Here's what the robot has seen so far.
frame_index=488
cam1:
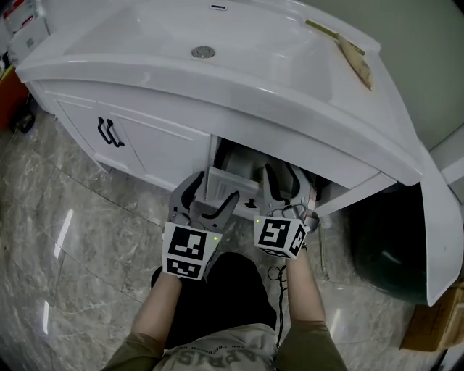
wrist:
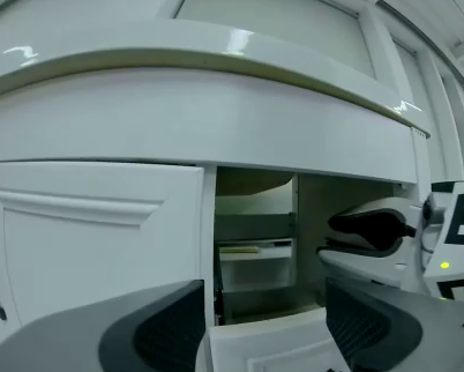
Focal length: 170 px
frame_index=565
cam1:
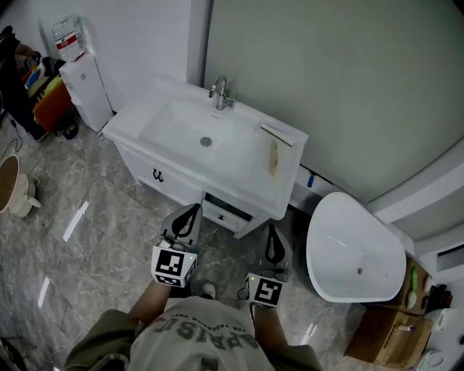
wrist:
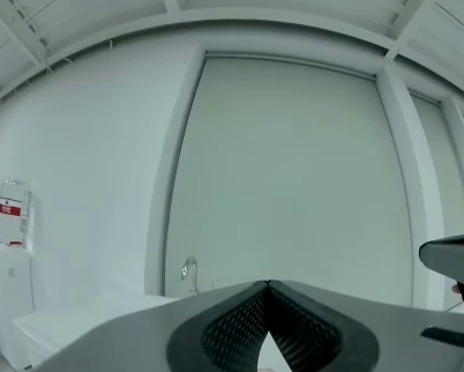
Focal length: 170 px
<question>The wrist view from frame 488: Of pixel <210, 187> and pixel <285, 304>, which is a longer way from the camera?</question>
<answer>pixel <285, 304></answer>
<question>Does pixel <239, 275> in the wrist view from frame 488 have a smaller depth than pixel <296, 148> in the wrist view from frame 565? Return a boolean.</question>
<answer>true</answer>
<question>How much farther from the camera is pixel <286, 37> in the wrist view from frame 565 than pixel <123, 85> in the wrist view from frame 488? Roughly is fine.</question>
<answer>0.91 m</answer>
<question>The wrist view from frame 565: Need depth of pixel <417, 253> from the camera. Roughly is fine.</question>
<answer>0.65 m</answer>
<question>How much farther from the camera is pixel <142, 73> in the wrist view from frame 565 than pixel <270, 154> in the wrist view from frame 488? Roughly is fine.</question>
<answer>0.94 m</answer>
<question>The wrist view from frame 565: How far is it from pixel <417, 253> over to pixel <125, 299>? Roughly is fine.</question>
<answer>1.61 m</answer>
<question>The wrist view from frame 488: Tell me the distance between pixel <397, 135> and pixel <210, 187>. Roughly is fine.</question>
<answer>0.25 m</answer>
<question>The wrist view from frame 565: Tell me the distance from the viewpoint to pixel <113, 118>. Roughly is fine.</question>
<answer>1.00 m</answer>
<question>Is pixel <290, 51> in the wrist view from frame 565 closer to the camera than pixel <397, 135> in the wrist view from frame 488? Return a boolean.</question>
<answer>false</answer>
